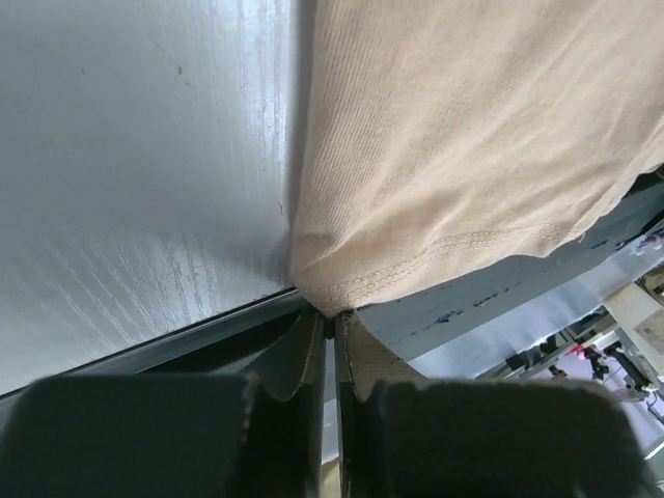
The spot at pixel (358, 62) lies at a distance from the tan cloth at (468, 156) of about 0.054 m.
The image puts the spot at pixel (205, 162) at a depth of 0.079 m.
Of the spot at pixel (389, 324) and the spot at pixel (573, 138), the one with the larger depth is the spot at pixel (389, 324).
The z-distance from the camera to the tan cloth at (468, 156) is 0.114 m.
